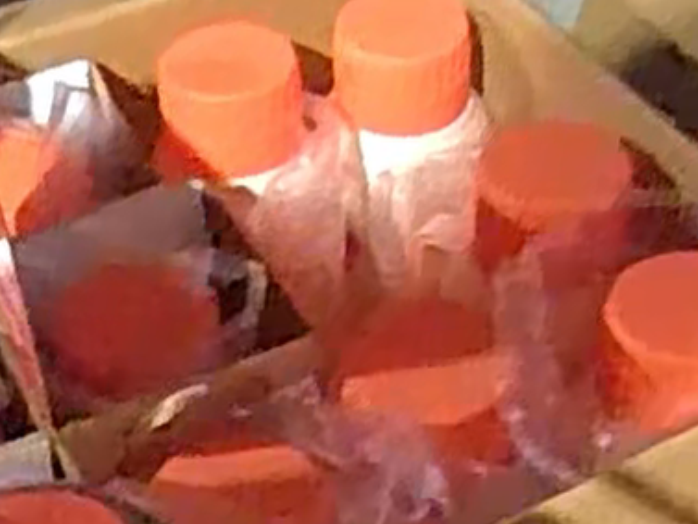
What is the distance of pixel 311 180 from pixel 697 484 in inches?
12.69

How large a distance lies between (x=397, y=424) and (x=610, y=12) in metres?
0.518

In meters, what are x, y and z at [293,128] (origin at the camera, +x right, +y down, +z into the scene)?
(-0.038, -0.091, 0.979)

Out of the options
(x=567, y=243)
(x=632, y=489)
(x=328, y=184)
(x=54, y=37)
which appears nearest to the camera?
(x=632, y=489)

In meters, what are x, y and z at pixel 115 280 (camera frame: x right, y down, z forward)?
(-0.130, 0.010, 0.797)

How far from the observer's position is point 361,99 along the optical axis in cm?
98.1

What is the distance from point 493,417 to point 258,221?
0.878ft

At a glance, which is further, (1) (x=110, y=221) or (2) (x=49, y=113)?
(2) (x=49, y=113)

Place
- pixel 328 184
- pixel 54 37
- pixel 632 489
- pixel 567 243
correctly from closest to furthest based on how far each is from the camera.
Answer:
pixel 632 489, pixel 567 243, pixel 328 184, pixel 54 37

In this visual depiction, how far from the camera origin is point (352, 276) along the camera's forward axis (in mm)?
949

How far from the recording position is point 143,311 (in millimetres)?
793

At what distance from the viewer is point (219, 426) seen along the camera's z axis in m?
0.726

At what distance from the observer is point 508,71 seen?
1.001 meters

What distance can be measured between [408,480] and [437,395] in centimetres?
6.2

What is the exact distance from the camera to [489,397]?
0.691 metres

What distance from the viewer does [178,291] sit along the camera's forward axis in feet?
2.593

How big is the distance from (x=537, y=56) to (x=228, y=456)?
1.371 feet

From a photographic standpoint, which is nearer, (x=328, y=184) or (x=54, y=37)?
(x=328, y=184)

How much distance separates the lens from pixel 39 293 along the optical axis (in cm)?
80.8

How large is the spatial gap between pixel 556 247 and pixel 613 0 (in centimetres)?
36.9

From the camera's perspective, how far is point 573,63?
0.970 metres

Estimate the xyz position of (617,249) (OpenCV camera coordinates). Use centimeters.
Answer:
(14.8, -0.7, 79.4)

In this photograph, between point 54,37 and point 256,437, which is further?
point 54,37
